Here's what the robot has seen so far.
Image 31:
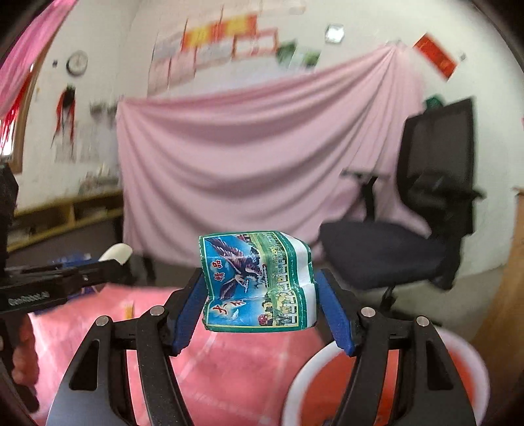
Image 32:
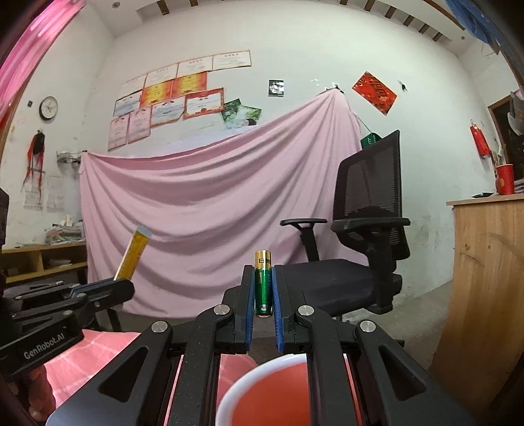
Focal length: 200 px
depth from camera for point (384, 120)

1123 mm

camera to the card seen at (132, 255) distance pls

138 mm

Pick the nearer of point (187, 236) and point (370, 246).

point (370, 246)

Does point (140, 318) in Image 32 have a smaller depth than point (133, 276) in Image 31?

yes

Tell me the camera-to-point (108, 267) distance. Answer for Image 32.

977 mm

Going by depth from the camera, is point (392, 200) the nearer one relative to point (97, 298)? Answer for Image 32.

no

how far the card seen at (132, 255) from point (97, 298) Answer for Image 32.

49 mm

